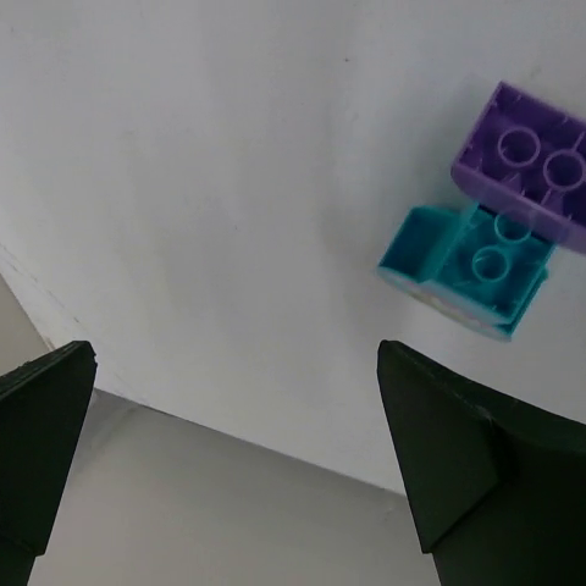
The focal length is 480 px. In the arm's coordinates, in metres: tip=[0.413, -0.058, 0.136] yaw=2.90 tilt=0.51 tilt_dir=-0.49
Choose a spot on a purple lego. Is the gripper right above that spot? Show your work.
Purple lego: pixel (534, 164)
Where the gripper would land: (357, 179)
Gap right in the image ≈ 0.065 m
Gap up in the image ≈ 0.040 m
Image right, in the arm's axes = (cos(yaw), sin(yaw)) = (cos(2.90), sin(2.90)) = (-0.971, 0.239)
Image up, in the arm's axes = (-sin(yaw), cos(yaw)) = (-0.239, -0.971)
Move = gap right × image right + gap up × image up = 0.065 × (-0.971, 0.239) + 0.040 × (-0.239, -0.971) = (-0.073, -0.023) m
Target = tip + move = (0.413, -0.058) + (-0.073, -0.023) = (0.340, -0.081) m
Length of the move = √((-0.073)² + (-0.023)²) = 0.077 m
Lined up (within 0.02 m)? 0.077 ≥ 0.02, so no
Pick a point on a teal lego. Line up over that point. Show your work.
Teal lego: pixel (471, 263)
Where the gripper would land: (357, 179)
Gap right in the image ≈ 0.058 m
Gap up in the image ≈ 0.006 m (measured in the arm's xy plane; from this camera angle, the point appears below the landing spot)
Image right, in the arm's axes = (cos(yaw), sin(yaw)) = (cos(2.90), sin(2.90)) = (-0.971, 0.239)
Image up, in the arm's axes = (-sin(yaw), cos(yaw)) = (-0.239, -0.971)
Move = gap right × image right + gap up × image up = 0.058 × (-0.971, 0.239) + 0.006 × (-0.239, -0.971) = (-0.058, 0.008) m
Target = tip + move = (0.413, -0.058) + (-0.058, 0.008) = (0.355, -0.050) m
Length of the move = √((-0.058)² + 0.008²) = 0.059 m
Lined up before moving (within 0.02 m)? 0.059 ≥ 0.02, so no
